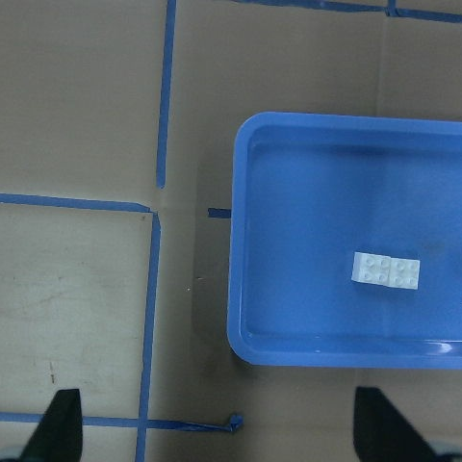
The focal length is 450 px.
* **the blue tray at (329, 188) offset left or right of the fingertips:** Right by 148 mm
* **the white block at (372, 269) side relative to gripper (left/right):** Right
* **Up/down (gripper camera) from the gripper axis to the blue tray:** Up
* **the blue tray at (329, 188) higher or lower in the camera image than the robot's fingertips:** Higher
